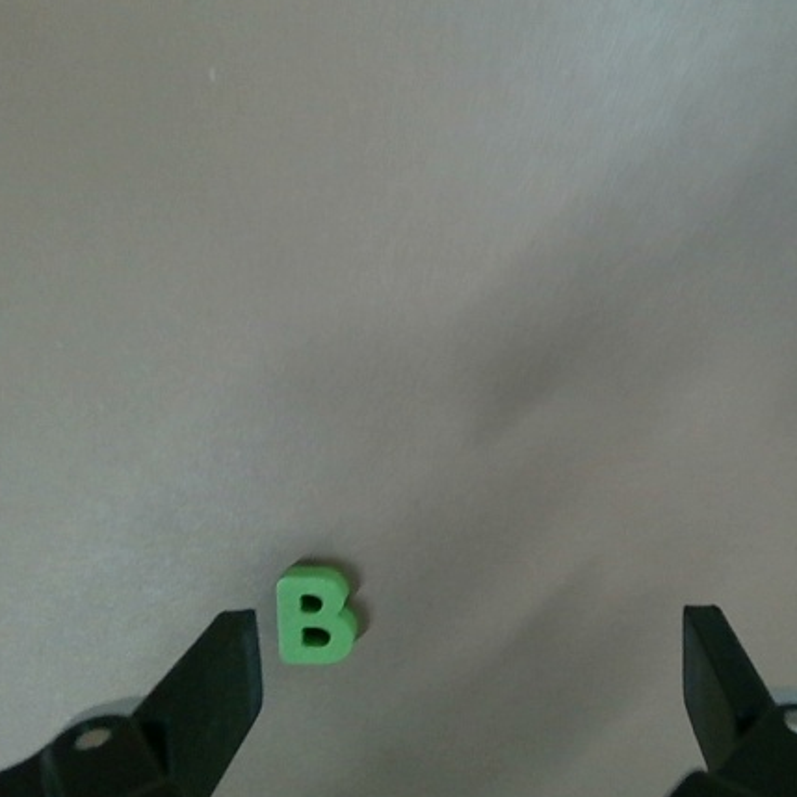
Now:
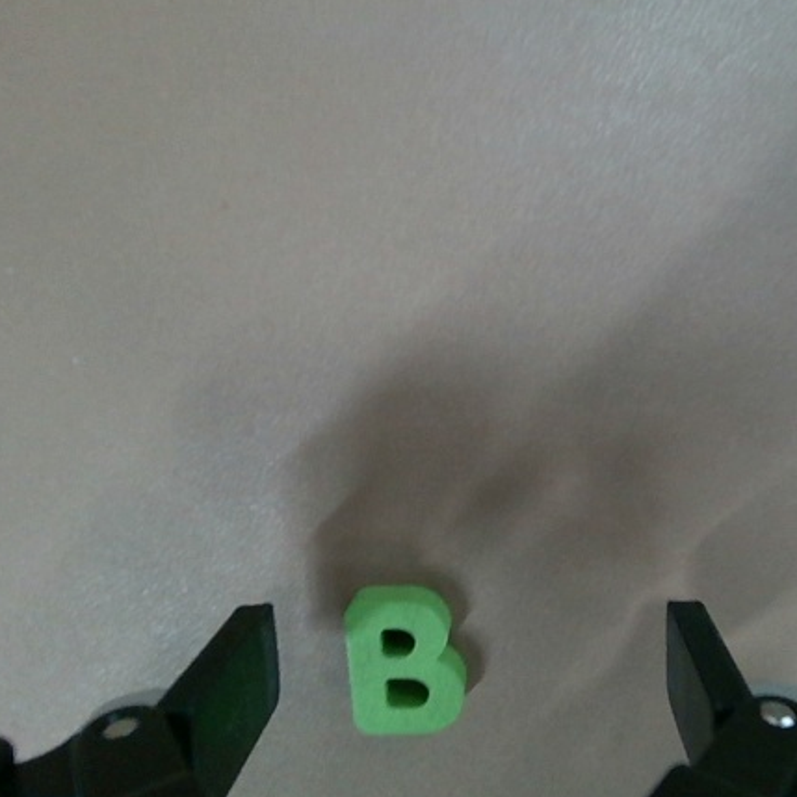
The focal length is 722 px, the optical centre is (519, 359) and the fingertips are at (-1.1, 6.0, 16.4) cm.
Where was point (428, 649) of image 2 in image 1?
[331, 608]
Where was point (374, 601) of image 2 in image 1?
[297, 576]
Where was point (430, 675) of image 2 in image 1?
[331, 625]
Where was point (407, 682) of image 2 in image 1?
[316, 630]
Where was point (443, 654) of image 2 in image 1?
[340, 612]
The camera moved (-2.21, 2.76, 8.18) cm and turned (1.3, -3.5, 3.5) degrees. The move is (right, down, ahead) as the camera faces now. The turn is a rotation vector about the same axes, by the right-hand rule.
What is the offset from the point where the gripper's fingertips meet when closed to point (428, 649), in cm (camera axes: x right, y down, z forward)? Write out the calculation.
Match in image 1: (331, 608)
Lens distortion: small
With the camera's turn undone = (331, 608) rotated by (-1.3, 3.5, -3.5) degrees = (392, 633)
Shift in x = 392 - 428 = -36 px
Pixels from centre = 392 - 519 = -127 px
Depth = (focal length * move right - pixels from centre * move ahead) / shift = (722 * (-2.21) - (-127) * 8.18) / (-36) = (-1595.62 - (-1038.86)) / (-36) = -556.76 / (-36) = 15.5 cm
Right of the camera = (x - centre x) * depth / focal length = (428 - 519) * 15.5 / 722 = -2.0 cm
Down from the camera = (y - centre y) * depth / focal length = (649 - 359) * 15.5 / 722 = 6.2 cm
From the fingertips = (right, down, depth) - fingertips = (-2.0, 6.2, 15.5) - (-1.1, 6.0, 16.4) = (-0.9, 0.2, -0.9) cm
If I closed now, would that point be between the fingertips? yes
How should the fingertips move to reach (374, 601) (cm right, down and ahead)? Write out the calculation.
Match in image 1: (297, 576)
Lens distortion: small
With the camera's turn undone = (297, 576) rotated by (-1.3, 3.5, -3.5) degrees = (357, 602)
Shift in x = 357 - 374 = -17 px
Pixels from centre = 357 - 519 = -162 px
Depth = (focal length * move right - pixels from centre * move ahead) / shift = (722 * (-2.21) - (-162) * 8.18) / (-17) = (-1595.62 - (-1325.16)) / (-17) = -270.46 / (-17) = 15.9 cm
Right of the camera = (x - centre x) * depth / focal length = (374 - 519) * 15.9 / 722 = -3.2 cm
Down from the camera = (y - centre y) * depth / focal length = (601 - 359) * 15.9 / 722 = 5.3 cm
From the fingertips = (right, down, depth) - fingertips = (-3.2, 5.3, 15.9) - (-1.1, 6.0, 16.4) = (-2.1, -0.7, -0.5) cm
If I closed now, would that point be between the fingertips? maybe
